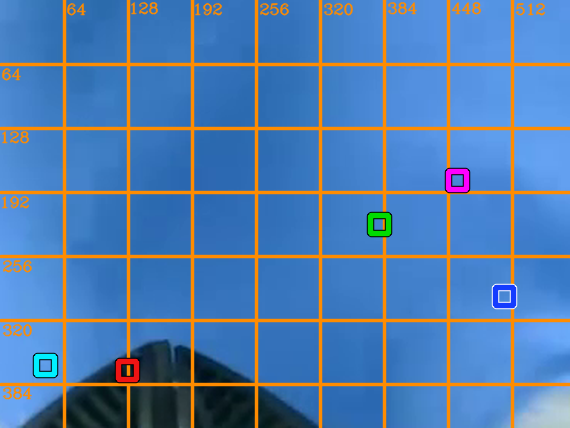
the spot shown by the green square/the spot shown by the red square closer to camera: the spot shown by the red square
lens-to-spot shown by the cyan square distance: 6 in
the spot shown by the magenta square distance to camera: 6 in
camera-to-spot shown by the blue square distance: 6 in
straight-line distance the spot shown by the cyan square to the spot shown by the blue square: 4 in
